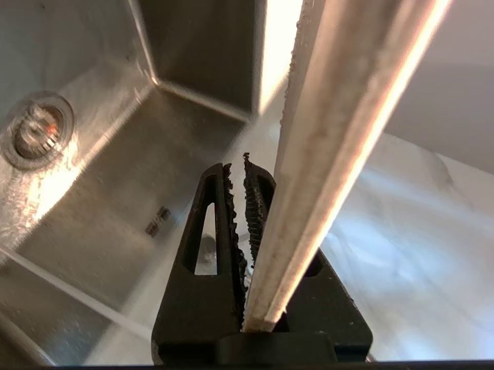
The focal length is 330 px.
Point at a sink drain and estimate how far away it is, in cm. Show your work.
Location: (37, 135)
Edges: (26, 169), (50, 92)
Apparent size = √((50 - 26)² + (169 - 92)²) = 81 px
Actual size ≈ 11.5 cm
Depth = focal length · actual size / apparent size = 330 · 11.5 / 81 = 46.9 cm
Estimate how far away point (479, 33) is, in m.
0.500
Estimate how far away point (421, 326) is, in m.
0.512
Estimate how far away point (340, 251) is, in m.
0.579
